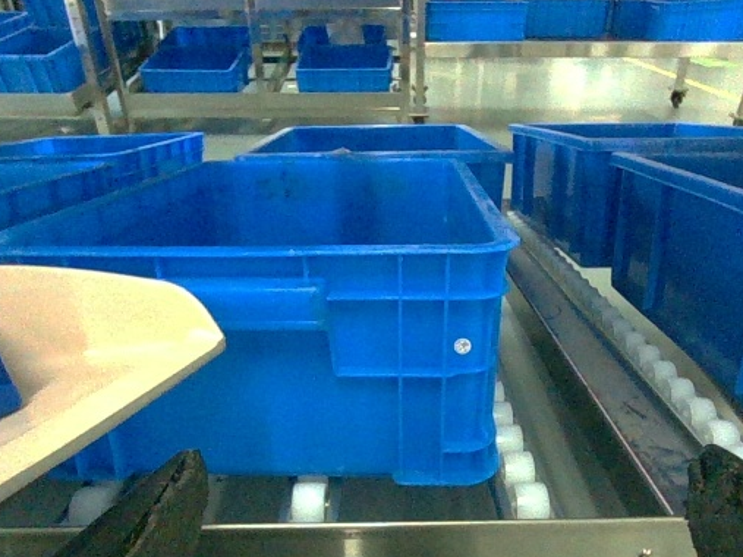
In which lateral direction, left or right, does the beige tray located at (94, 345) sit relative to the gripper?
left
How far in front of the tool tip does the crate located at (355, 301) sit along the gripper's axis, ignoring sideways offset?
21.7 cm
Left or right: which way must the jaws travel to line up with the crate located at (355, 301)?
left
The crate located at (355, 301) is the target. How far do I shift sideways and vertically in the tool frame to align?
3.0 cm left and 7.5 cm down
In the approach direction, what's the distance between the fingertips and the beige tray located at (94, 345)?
18.0 cm
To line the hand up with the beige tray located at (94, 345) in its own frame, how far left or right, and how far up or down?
16.3 cm left and 8.4 cm down
